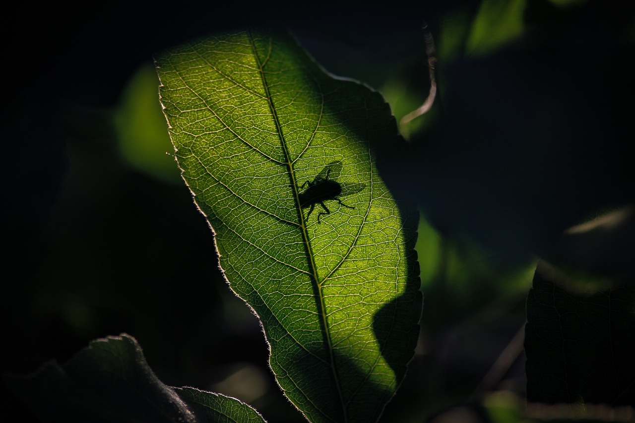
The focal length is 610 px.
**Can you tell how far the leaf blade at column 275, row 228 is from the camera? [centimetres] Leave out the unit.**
9

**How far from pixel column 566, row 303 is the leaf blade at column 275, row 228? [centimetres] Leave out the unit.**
4

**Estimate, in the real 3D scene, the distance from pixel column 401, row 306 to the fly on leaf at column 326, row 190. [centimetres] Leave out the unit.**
2

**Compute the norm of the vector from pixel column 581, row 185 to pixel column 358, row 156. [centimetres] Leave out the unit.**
3

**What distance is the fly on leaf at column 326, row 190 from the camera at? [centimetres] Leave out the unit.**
8

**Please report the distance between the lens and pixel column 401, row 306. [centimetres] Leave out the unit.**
9

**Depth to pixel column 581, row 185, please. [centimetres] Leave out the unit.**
9

